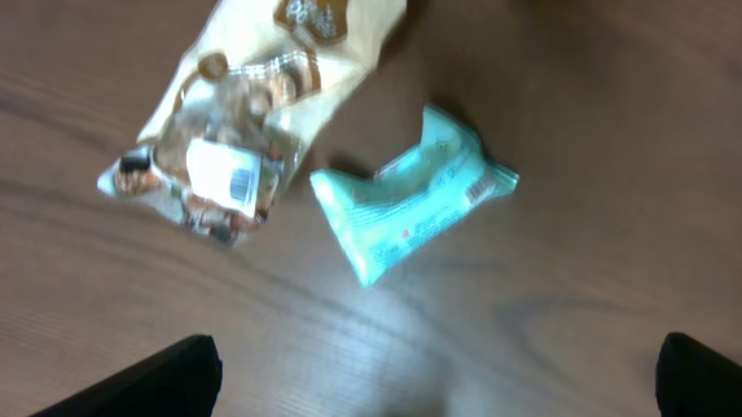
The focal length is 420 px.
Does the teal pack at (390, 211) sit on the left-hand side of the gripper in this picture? Yep
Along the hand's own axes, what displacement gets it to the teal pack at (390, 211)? Left by 1.6 cm; down by 4.3 cm; forward by 16.6 cm
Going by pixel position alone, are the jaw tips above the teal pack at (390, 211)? Nope
